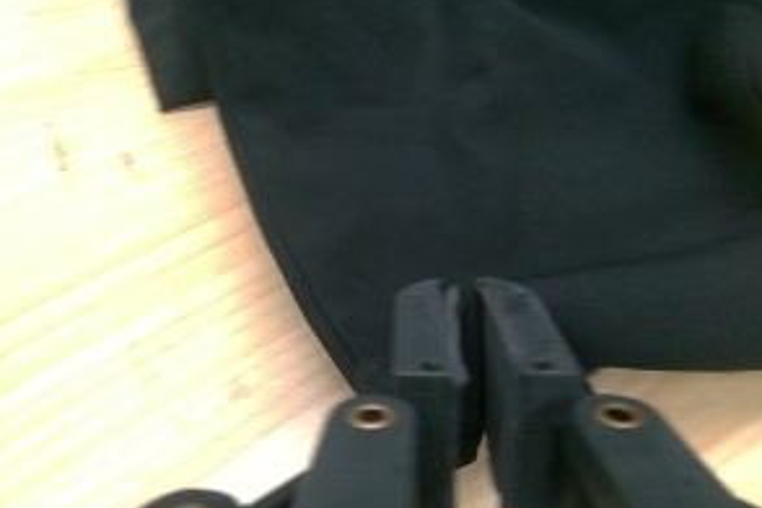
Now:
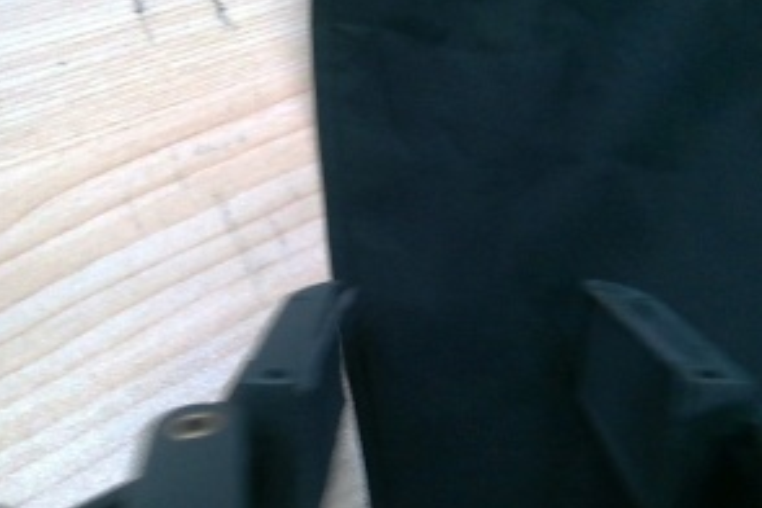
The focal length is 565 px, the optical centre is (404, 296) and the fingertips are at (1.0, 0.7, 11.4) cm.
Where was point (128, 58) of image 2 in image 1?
[53, 210]
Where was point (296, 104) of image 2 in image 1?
[187, 239]
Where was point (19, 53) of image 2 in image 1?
out of view
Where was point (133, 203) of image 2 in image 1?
[53, 333]
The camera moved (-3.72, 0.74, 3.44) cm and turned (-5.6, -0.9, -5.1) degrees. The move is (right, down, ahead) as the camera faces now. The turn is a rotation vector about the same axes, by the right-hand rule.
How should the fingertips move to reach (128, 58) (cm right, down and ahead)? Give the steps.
Same point in image 1: (53, 210)
Lens distortion: small
Corrected for the turn = (53, 210) rotated by (5.6, 0.9, 5.1) degrees = (69, 122)
Parallax in y = 122 - 58 = 64 px
Pixels from centre = 122 - 296 = -174 px
Depth = (focal length * move down - pixels from centre * move ahead) / parallax = (565 * 0.74 - (-174) * 3.44) / 64 = (418.1 - (-598.56)) / 64 = 1016.66 / 64 = 15.9 cm
Right of the camera: about -7.9 cm
Down from the camera: about -6.8 cm
Offset = (right, down, depth) - fingertips = (-7.9, -6.8, 15.9) - (1.0, 0.7, 11.4) = (-8.9, -7.5, 4.5) cm
Between the fingers? no
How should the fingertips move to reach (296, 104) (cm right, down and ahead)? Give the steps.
Same point in image 1: (187, 239)
Lens distortion: small
Corrected for the turn = (187, 239) rotated by (5.6, 0.9, 5.1) degrees = (202, 164)
Parallax in x = 202 - 296 = -94 px
Pixels from centre = 202 - 404 = -202 px
Depth = (focal length * move right - pixels from centre * move ahead) / parallax = (565 * (-3.72) - (-202) * 3.44) / (-94) = (-2101.8 - (-694.88)) / (-94) = -1406.92 / (-94) = 15.0 cm
Right of the camera = (x - centre x) * depth / focal length = (296 - 404) * 15.0 / 565 = -2.9 cm
Down from the camera = (y - centre y) * depth / focal length = (104 - 296) * 15.0 / 565 = -5.1 cm
Offset = (right, down, depth) - fingertips = (-2.9, -5.1, 15.0) - (1.0, 0.7, 11.4) = (-3.9, -5.8, 3.6) cm
Between the fingers? no
